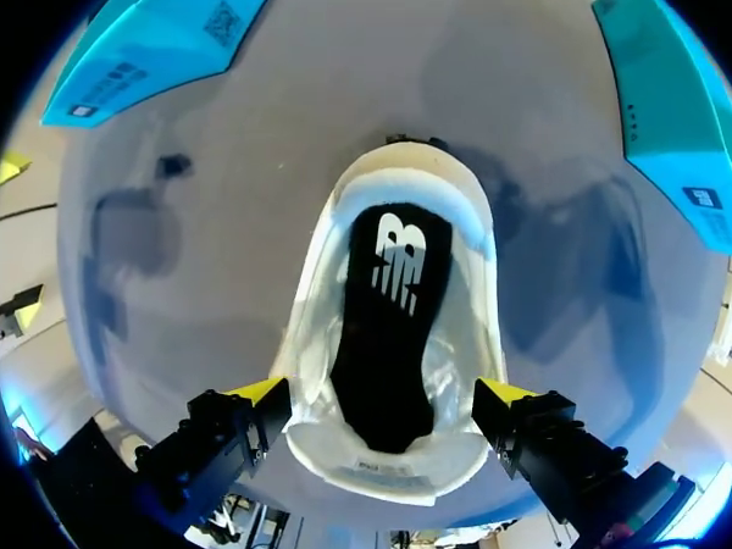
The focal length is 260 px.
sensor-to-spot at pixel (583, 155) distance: 15.1 centimeters
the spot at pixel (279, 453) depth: 25.4 centimeters
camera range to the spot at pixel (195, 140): 18.2 centimeters
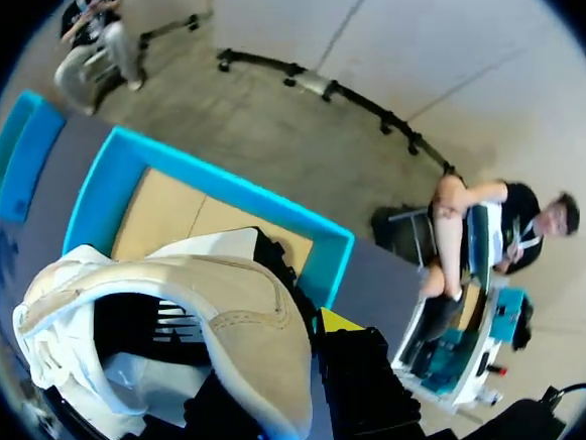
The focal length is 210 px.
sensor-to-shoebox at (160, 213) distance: 32.5 centimeters
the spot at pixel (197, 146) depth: 109.7 centimeters
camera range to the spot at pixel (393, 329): 41.7 centimeters
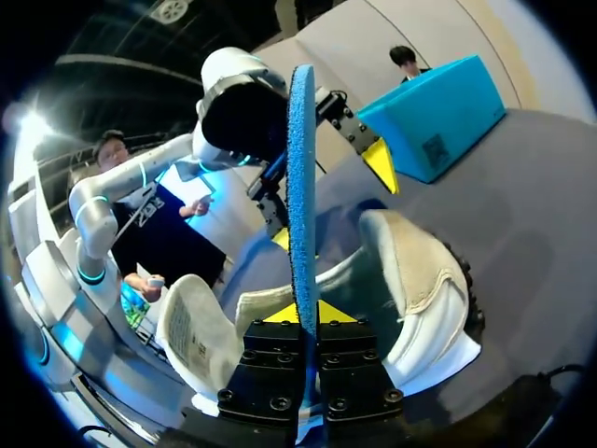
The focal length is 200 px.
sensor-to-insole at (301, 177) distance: 7.0 centimeters
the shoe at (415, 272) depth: 6.2 centimeters
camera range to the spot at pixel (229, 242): 212.6 centimeters
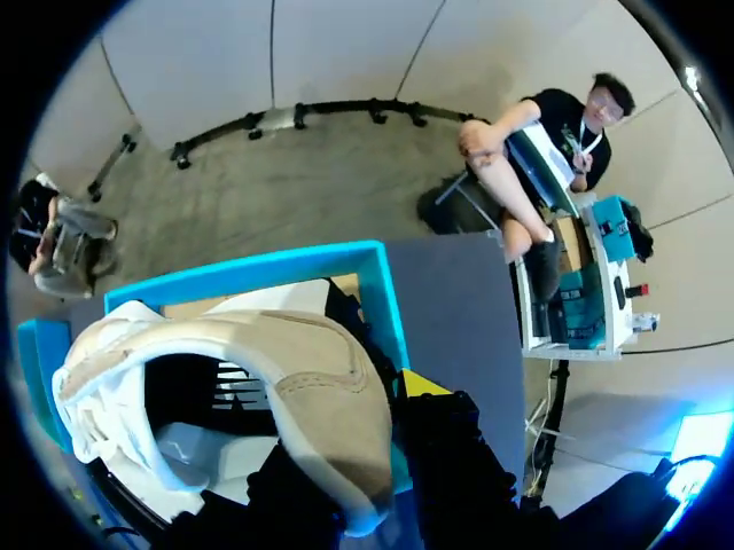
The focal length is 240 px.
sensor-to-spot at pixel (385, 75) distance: 108.6 centimeters
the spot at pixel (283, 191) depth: 114.4 centimeters
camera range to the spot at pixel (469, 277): 44.4 centimeters
